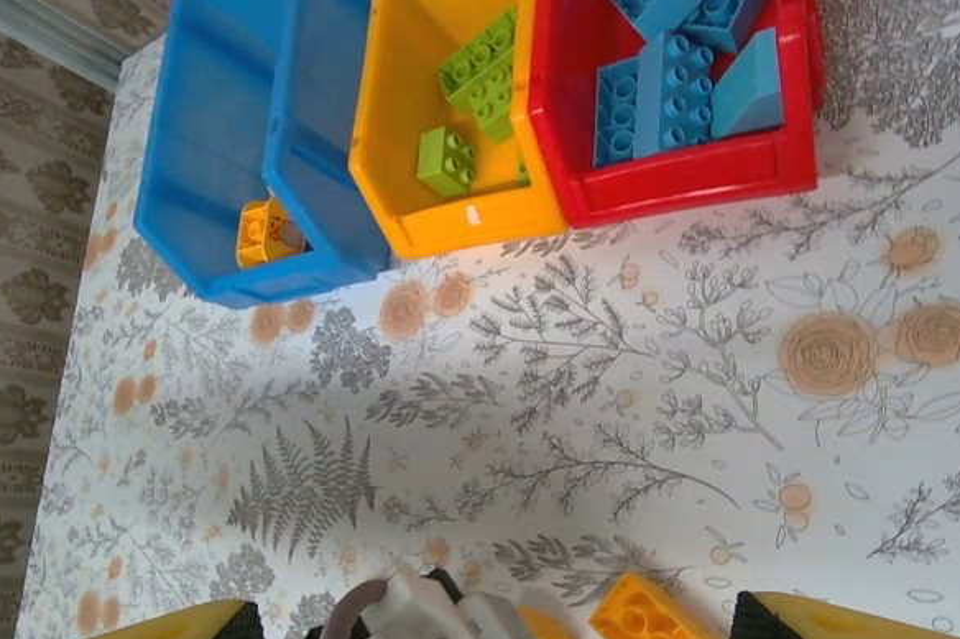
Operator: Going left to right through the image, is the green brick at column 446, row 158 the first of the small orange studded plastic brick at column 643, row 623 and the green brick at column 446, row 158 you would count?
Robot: yes
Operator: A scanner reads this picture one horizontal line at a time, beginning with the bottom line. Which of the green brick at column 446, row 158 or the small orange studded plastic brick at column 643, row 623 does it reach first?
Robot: the small orange studded plastic brick
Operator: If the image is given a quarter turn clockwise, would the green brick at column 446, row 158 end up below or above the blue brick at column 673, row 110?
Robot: above
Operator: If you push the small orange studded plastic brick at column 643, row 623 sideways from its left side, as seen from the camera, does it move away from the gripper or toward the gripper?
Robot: away from the gripper
